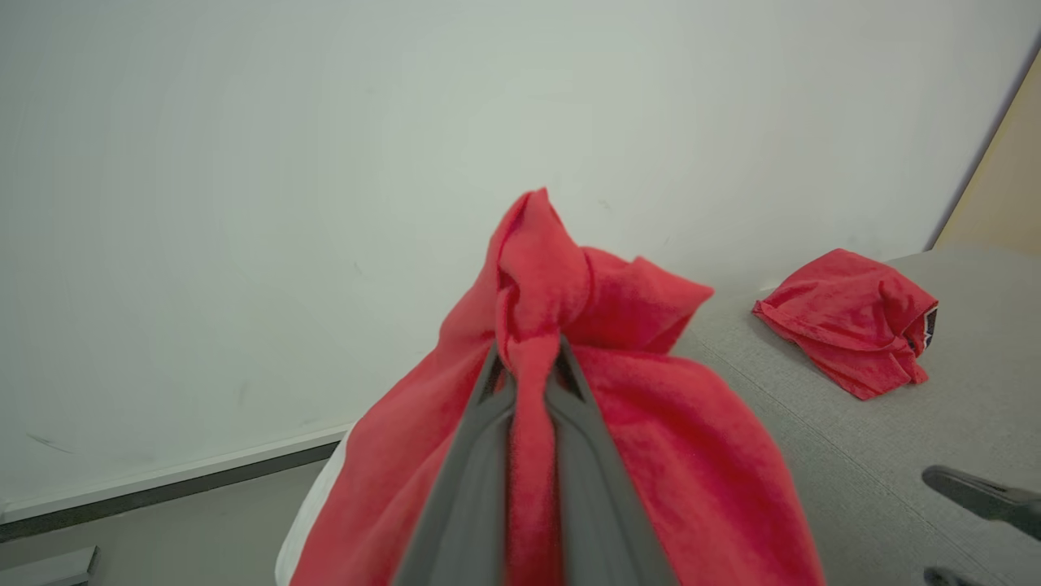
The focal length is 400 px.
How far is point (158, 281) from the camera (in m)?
0.485
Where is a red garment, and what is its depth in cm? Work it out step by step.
Location: (847, 308)
Edge pixels: (819, 367), (898, 272)
Size in pixels = √((898 - 819)² + (367 - 272)²) = 124 px
Actual size ≈ 13.3 cm
Distance = focal length × actual size / size in pixels = 400 × 13.3 / 124 = 42.9 cm
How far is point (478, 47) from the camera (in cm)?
50.4
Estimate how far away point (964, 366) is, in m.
0.457
